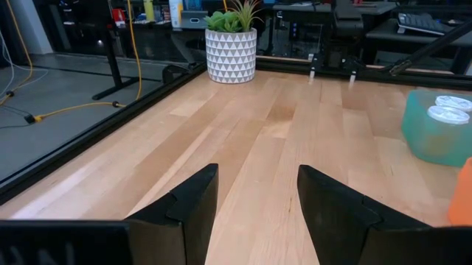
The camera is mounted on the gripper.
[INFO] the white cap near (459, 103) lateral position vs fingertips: 325mm right
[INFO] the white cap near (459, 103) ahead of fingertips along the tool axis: 258mm
